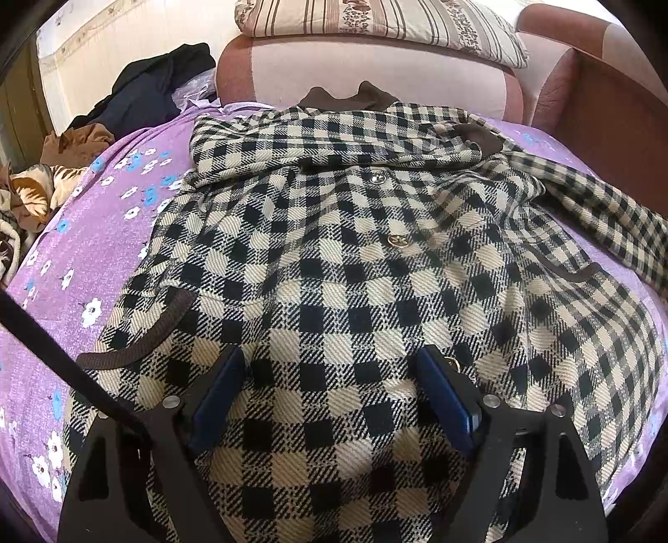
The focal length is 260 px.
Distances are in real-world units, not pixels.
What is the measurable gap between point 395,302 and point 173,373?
121 millimetres

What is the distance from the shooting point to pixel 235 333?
13.3 cm

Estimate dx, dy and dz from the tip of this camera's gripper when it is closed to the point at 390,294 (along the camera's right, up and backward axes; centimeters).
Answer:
(3.1, 2.7, -0.3)

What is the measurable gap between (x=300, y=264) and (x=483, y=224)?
119 millimetres

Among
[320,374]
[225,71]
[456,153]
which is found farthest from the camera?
[225,71]

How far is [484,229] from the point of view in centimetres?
14.1

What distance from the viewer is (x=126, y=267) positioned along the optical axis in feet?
0.547

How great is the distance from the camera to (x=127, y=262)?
0.555ft

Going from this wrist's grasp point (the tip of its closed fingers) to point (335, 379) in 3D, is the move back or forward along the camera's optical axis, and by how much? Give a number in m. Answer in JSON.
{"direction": "back", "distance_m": 0.022}

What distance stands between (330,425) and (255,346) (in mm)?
52

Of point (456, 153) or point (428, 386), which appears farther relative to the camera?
point (456, 153)

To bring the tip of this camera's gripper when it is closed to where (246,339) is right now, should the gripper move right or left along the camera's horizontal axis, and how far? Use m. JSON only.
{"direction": "left", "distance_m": 0.046}

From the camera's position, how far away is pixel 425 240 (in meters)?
0.159

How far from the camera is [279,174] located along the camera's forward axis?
0.204 m

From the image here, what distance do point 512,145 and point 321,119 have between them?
10.22 inches

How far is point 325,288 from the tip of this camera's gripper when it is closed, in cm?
3.1

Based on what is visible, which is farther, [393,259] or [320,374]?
[393,259]

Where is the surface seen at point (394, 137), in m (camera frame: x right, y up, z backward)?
(0.074, 0.171, -0.267)

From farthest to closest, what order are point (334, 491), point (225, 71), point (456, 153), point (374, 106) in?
point (225, 71), point (374, 106), point (456, 153), point (334, 491)

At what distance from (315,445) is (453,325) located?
90 mm

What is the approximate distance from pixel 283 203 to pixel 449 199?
13.5 centimetres

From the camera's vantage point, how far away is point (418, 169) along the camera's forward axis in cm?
23.9

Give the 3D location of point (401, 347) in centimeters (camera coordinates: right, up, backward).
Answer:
(3.4, -3.3, -11.9)

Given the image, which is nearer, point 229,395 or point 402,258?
point 229,395

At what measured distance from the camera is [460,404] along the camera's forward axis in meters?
0.071

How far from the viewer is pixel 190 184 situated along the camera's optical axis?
213mm

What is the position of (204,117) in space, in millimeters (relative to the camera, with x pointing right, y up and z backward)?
(-171, 218, -264)
